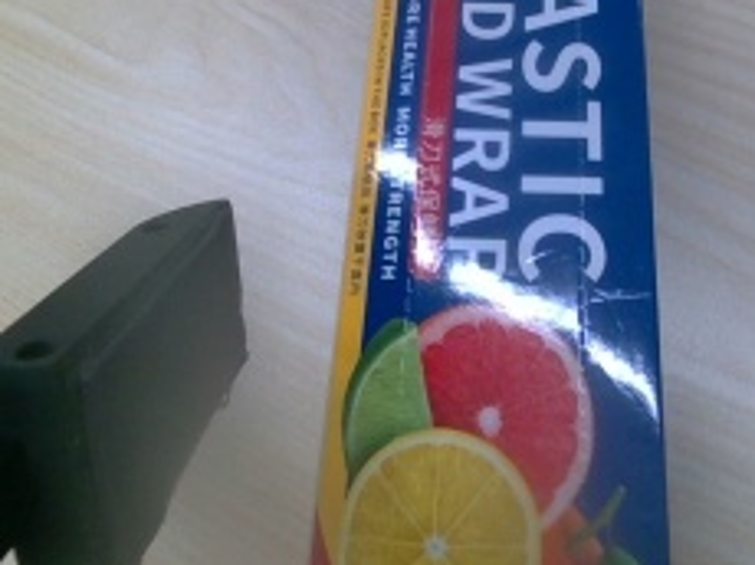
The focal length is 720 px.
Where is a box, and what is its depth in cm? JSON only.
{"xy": [494, 464], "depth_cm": 10.2}
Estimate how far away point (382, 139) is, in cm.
12.5
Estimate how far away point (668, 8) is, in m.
0.20
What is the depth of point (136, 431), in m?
0.07
